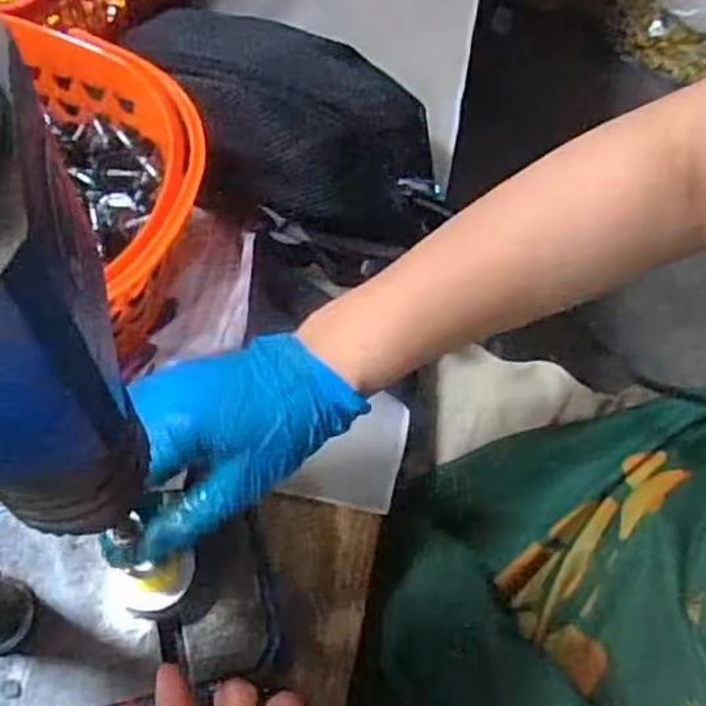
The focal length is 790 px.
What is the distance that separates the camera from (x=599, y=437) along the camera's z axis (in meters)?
0.501

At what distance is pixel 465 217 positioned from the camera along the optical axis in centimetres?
39.2

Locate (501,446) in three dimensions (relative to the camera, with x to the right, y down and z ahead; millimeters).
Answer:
(100, 63, 535)

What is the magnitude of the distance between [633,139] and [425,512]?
0.267 meters

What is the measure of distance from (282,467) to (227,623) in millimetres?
100

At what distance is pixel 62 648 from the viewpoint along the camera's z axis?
394 mm

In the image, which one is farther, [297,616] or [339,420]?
[297,616]

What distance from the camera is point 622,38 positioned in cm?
151.9

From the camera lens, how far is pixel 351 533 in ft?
1.572

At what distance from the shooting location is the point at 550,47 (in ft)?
5.025

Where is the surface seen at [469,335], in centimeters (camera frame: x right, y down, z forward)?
(5.6, -0.8, 38.7)

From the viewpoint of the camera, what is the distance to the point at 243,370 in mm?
370

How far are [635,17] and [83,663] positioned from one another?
4.956ft

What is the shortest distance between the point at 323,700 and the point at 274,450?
0.159 metres

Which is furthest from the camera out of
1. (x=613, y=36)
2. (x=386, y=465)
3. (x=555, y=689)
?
(x=613, y=36)

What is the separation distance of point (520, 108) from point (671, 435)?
1235 mm

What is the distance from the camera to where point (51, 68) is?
0.485 m

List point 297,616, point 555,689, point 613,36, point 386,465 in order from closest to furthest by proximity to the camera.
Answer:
point 555,689 < point 297,616 < point 386,465 < point 613,36

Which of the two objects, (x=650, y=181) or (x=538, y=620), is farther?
(x=538, y=620)

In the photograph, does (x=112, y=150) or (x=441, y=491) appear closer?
(x=112, y=150)

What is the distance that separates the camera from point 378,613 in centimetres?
47.6

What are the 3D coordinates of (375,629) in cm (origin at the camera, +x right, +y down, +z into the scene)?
(1.3, 16.4, 46.9)

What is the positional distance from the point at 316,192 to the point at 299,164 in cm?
2.2
